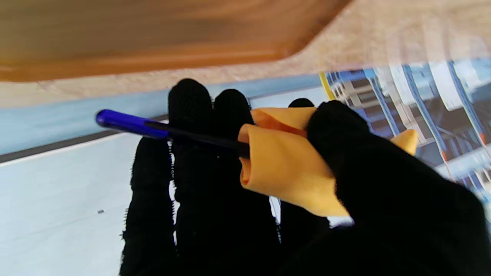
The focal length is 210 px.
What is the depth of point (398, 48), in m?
0.34
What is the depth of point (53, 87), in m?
0.24
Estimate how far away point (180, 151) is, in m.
0.09
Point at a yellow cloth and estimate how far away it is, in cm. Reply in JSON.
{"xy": [285, 173], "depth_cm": 7.4}
